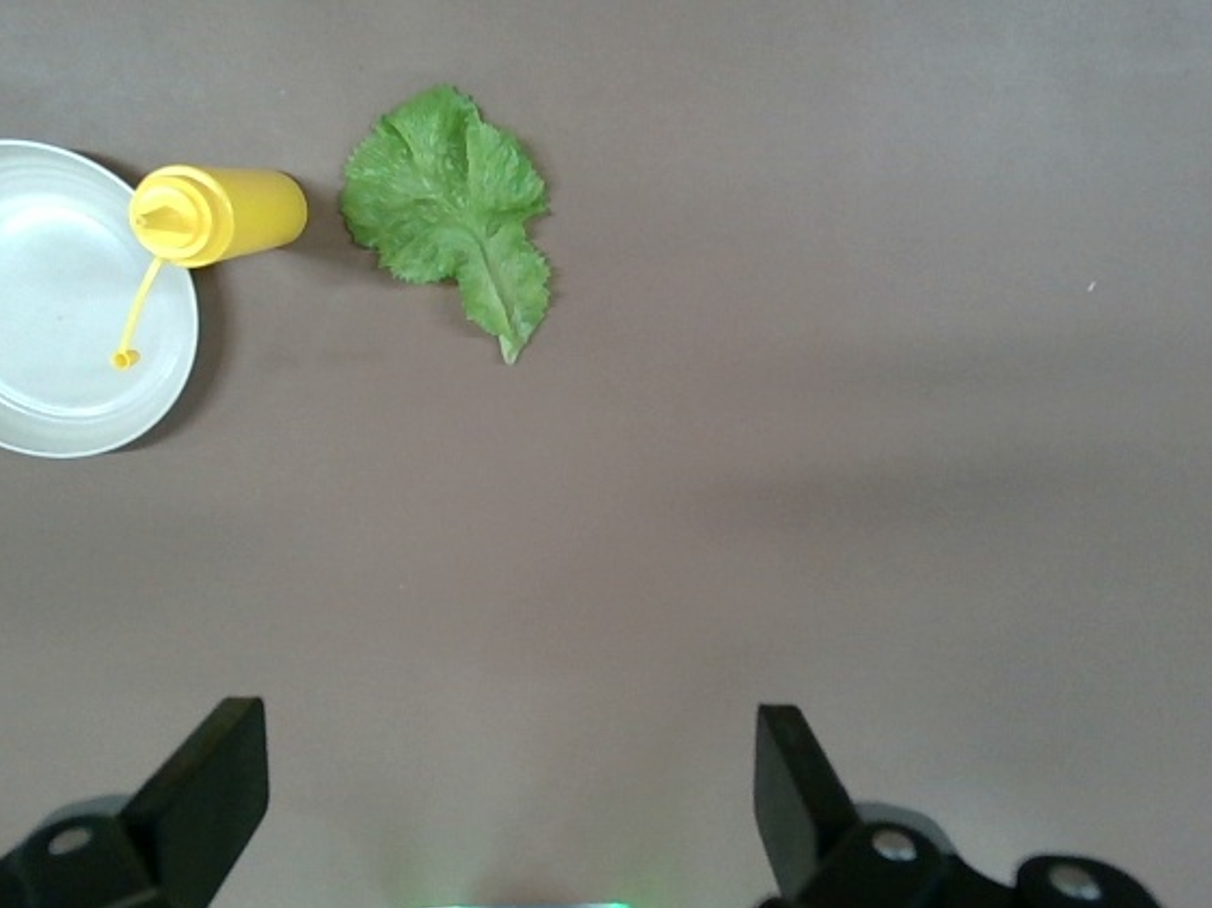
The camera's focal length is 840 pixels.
Q: Starting at the middle of the photo, does the path to the plate at pixel (14, 262) head away from or towards the left border?
A: towards
Q: If the plate at pixel (14, 262) gets towed away from the middle of the image, which side goes first, left or right?
A: left
